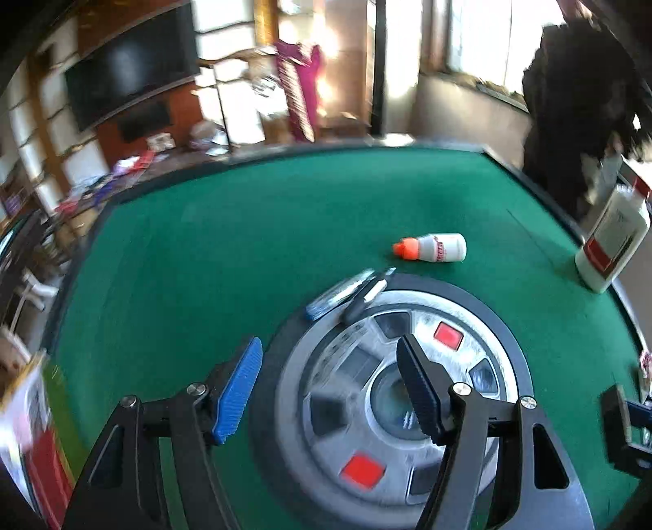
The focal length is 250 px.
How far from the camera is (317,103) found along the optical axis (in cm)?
82.6

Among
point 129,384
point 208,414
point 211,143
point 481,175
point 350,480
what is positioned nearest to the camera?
point 208,414

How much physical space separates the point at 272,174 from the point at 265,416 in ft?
1.107

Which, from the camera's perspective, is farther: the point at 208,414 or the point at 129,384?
the point at 129,384

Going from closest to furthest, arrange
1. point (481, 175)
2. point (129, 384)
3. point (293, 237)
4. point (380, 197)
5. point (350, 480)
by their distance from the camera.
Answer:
point (350, 480) → point (129, 384) → point (293, 237) → point (380, 197) → point (481, 175)

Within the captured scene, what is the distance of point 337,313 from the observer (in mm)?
206

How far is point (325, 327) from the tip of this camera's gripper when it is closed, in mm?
68

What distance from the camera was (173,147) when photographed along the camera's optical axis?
5.086 ft

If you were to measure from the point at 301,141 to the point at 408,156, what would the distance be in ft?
2.220

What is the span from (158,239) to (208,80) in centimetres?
179.7

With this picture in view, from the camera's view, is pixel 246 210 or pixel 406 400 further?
pixel 246 210

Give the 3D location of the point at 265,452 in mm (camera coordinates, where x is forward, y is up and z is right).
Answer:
(137, -121, -42)

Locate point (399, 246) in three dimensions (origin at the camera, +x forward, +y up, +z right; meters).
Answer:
(0.243, 0.031, 0.073)

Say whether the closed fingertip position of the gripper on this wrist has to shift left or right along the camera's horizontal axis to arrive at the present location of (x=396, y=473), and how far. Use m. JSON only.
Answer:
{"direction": "right", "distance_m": 0.047}

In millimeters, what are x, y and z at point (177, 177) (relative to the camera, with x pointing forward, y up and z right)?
(382, 187, -281)

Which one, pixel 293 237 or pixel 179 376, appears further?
pixel 293 237

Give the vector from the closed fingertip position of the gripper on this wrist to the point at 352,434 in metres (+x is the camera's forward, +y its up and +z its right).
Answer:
(0.015, -0.072, 0.018)

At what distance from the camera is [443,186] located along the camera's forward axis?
338 millimetres

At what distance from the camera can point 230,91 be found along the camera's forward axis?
1.372m

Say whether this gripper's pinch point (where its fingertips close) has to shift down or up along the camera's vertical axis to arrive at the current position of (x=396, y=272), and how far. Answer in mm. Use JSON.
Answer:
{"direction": "up", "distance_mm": 39}

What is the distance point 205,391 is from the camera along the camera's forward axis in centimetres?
7.1

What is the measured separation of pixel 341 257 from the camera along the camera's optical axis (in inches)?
9.76

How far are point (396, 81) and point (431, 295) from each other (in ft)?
5.497

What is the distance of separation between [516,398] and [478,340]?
0.217ft

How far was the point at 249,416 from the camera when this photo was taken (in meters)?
0.154

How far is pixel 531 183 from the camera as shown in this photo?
366 millimetres

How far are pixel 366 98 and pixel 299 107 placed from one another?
35.76 inches
